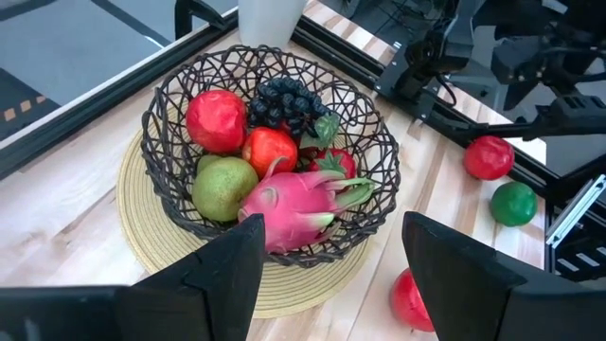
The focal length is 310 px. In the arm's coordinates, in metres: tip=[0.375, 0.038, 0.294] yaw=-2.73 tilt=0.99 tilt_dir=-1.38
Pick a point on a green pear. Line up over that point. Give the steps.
Green pear: at (225, 181)
Going straight down, the gripper lands at: (233, 334)
Offset right in the picture ≈ -0.038 m
Offset up in the picture ≈ 0.144 m
Picture right, in the arm's axes = (cos(yaw), sin(yaw)) = (cos(-2.73), sin(-2.73)) = (-0.916, -0.400)
Picture up, in the arm's axes = (-sin(yaw), cos(yaw)) = (0.400, -0.916)
Move = offset right * picture right + offset up * picture up = -0.038 * (-0.916, -0.400) + 0.144 * (0.400, -0.916) = (0.092, -0.117) m
Target = tip + move = (0.375, 0.038) + (0.092, -0.117) = (0.467, -0.079) m
Distance to move = sqrt(0.092^2 + (-0.117)^2) = 0.149 m
Lined up before moving (within 0.02 m)? 0.149 >= 0.02, so no
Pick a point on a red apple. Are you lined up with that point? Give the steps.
Red apple: at (215, 115)
Going straight down, the gripper lands at: (233, 334)
Offset right in the picture ≈ -0.064 m
Offset up in the picture ≈ 0.223 m
Picture right, in the arm's axes = (cos(yaw), sin(yaw)) = (cos(-2.73), sin(-2.73)) = (-0.916, -0.400)
Picture up, in the arm's axes = (-sin(yaw), cos(yaw)) = (0.400, -0.916)
Move = offset right * picture right + offset up * picture up = -0.064 * (-0.916, -0.400) + 0.223 * (0.400, -0.916) = (0.148, -0.179) m
Target = tip + move = (0.375, 0.038) + (0.148, -0.179) = (0.523, -0.141) m
Distance to move = sqrt(0.148^2 + (-0.179)^2) = 0.232 m
Lined up (within 0.02 m)? 0.232 >= 0.02, so no
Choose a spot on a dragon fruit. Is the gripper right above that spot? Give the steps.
Dragon fruit: at (295, 198)
Going straight down, the gripper lands at: (233, 334)
Offset right in the picture ≈ 0.036 m
Offset up in the picture ≈ 0.116 m
Picture right, in the arm's axes = (cos(yaw), sin(yaw)) = (cos(-2.73), sin(-2.73)) = (-0.916, -0.400)
Picture up, in the arm's axes = (-sin(yaw), cos(yaw)) = (0.400, -0.916)
Move = offset right * picture right + offset up * picture up = 0.036 * (-0.916, -0.400) + 0.116 * (0.400, -0.916) = (0.013, -0.121) m
Target = tip + move = (0.375, 0.038) + (0.013, -0.121) = (0.388, -0.083) m
Distance to move = sqrt(0.013^2 + (-0.121)^2) = 0.122 m
Lined up (within 0.02 m)? 0.122 >= 0.02, so no
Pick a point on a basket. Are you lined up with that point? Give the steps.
Basket: at (239, 67)
Going straight down, the gripper lands at: (233, 334)
Offset right in the picture ≈ -0.048 m
Offset up in the picture ≈ 0.334 m
Picture right, in the arm's axes = (cos(yaw), sin(yaw)) = (cos(-2.73), sin(-2.73)) = (-0.916, -0.400)
Picture up, in the arm's axes = (-sin(yaw), cos(yaw)) = (0.400, -0.916)
Move = offset right * picture right + offset up * picture up = -0.048 * (-0.916, -0.400) + 0.334 * (0.400, -0.916) = (0.178, -0.287) m
Target = tip + move = (0.375, 0.038) + (0.178, -0.287) = (0.553, -0.249) m
Distance to move = sqrt(0.178^2 + (-0.287)^2) = 0.338 m
Lined up (within 0.02 m)? 0.338 >= 0.02, so no
